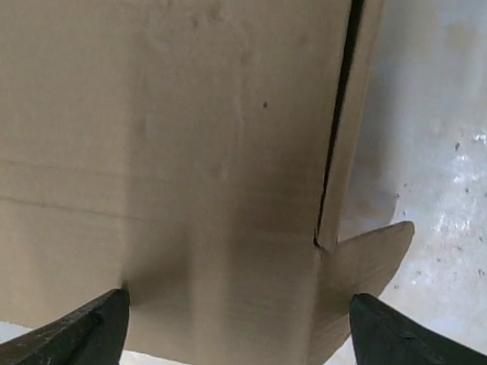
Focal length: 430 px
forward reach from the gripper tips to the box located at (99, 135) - 0.026 metres
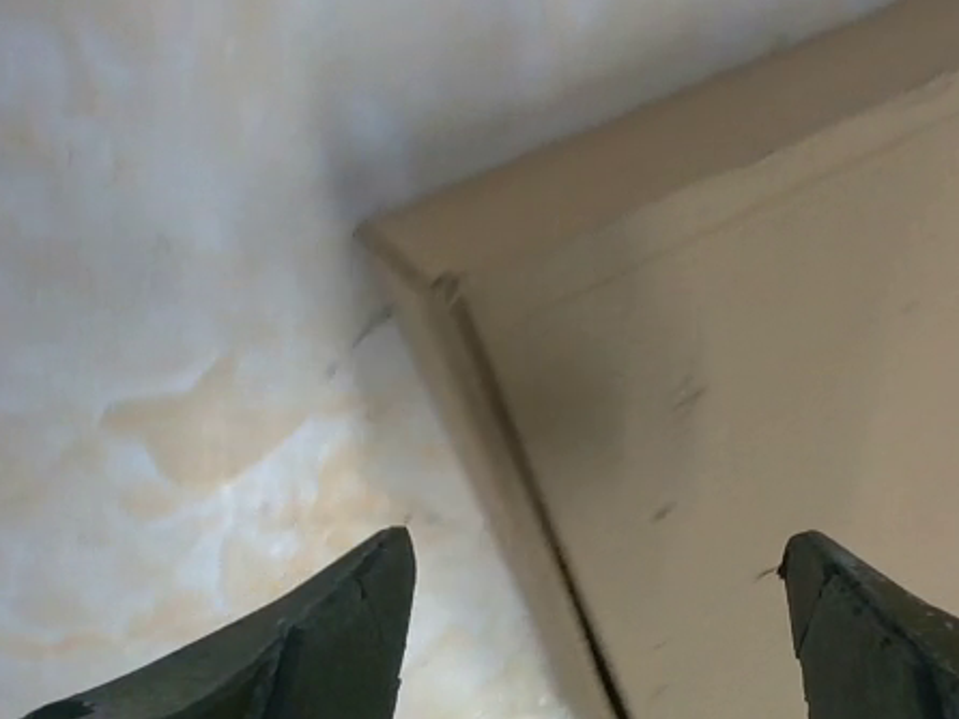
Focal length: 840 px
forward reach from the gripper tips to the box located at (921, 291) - 0.072 metres
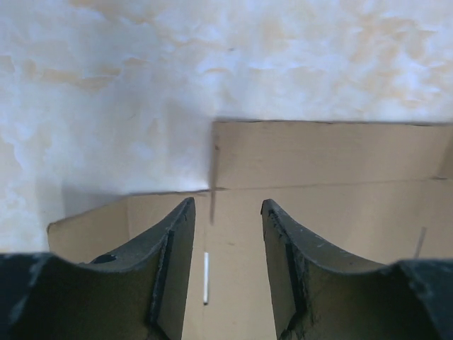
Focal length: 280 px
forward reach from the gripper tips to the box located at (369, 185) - 0.087 metres
